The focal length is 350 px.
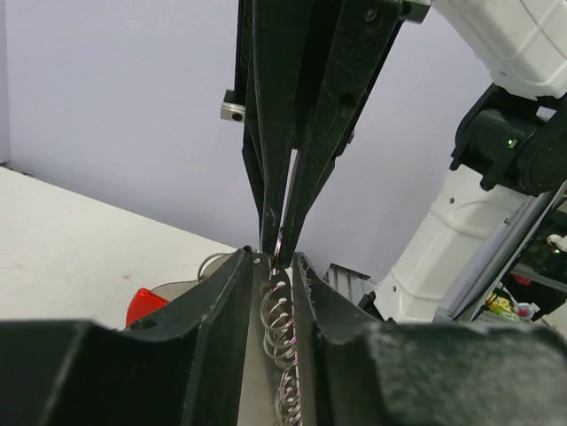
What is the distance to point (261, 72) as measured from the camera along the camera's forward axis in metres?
0.142

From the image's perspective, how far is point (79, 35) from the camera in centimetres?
63.1

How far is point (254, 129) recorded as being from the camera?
18.1cm

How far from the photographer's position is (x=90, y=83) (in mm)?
665

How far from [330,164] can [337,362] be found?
156mm

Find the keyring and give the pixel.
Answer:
(282,342)

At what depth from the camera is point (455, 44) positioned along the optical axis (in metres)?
0.560

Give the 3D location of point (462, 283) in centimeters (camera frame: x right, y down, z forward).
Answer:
(38.0, 13.9, 72.5)

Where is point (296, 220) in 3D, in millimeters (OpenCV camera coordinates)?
(7, 2, 160)

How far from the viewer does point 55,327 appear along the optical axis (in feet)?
0.111

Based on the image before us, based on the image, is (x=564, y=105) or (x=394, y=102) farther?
(x=394, y=102)

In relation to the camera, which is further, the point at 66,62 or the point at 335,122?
the point at 66,62

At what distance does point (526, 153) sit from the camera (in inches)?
11.77

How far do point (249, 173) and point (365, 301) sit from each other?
1.008ft

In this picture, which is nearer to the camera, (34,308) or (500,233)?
(34,308)

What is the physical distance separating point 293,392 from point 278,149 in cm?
11.0

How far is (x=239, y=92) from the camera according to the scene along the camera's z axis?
19.5 centimetres

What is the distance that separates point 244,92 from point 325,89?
0.211ft
